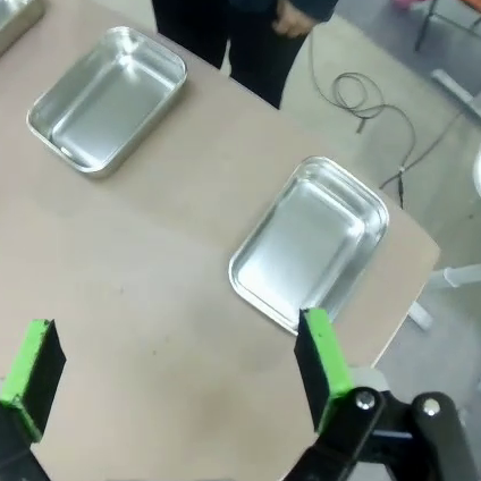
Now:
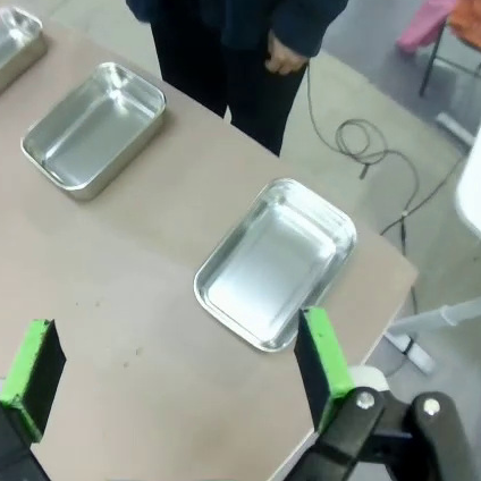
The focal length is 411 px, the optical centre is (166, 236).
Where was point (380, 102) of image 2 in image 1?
[376, 56]
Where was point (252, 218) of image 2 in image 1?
[282, 196]
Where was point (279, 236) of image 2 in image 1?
[308, 214]
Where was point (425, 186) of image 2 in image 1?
[422, 142]
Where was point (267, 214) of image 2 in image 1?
[295, 192]
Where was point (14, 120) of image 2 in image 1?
[13, 91]
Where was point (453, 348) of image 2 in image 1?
[449, 305]
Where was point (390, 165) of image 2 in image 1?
[387, 119]
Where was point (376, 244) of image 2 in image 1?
[405, 224]
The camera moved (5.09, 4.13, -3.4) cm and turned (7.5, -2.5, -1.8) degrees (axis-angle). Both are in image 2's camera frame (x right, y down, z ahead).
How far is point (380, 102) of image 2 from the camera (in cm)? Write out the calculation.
Same point in image 1: (376, 56)
Lens distortion: too large to triangulate
Depth by eye ≈ 158.3 cm
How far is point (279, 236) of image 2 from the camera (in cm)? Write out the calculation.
Same point in image 1: (308, 214)
Lens distortion: too large to triangulate
Depth by eye ≈ 50.7 cm
